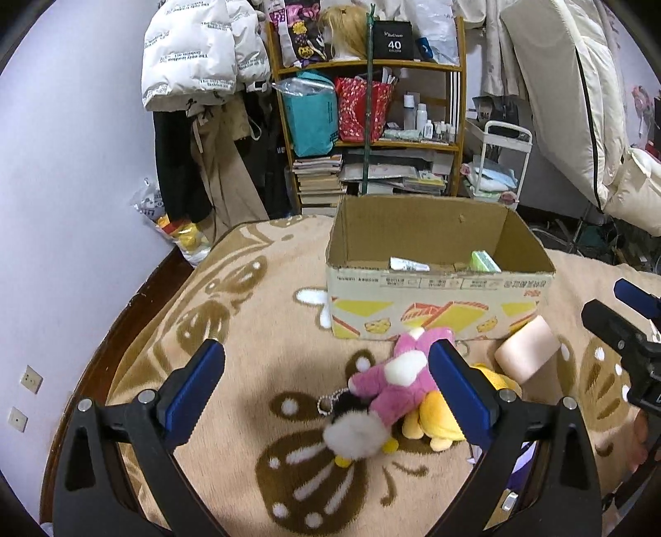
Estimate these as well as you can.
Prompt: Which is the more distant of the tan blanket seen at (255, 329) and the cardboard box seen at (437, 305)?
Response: The tan blanket.

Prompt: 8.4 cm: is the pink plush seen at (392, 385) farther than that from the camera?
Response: Yes.

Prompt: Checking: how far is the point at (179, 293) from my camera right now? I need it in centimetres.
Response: 43.4 cm.

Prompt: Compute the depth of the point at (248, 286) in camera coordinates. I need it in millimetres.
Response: 370 mm.

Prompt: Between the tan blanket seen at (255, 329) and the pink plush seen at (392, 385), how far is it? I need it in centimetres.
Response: 18.3 cm.

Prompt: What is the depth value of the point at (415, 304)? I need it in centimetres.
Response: 23.0 cm.

